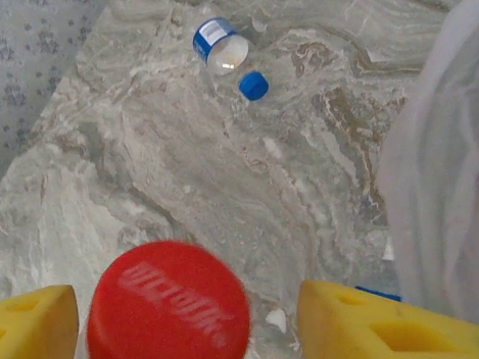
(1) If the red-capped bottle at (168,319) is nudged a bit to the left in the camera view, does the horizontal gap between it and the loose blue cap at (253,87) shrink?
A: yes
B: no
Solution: B: no
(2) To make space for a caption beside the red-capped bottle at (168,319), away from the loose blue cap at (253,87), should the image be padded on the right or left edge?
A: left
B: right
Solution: A: left
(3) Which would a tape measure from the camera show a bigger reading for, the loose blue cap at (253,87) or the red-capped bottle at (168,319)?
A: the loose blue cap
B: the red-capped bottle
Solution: A: the loose blue cap
